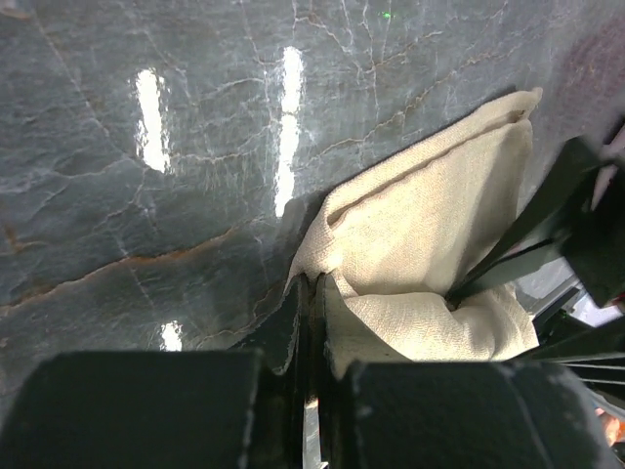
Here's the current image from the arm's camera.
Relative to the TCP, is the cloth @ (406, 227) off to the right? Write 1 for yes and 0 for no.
1

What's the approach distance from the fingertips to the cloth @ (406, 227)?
Moving straight along its axis, the tool tip reaches the level of the cloth @ (406, 227) after 4.1 cm.

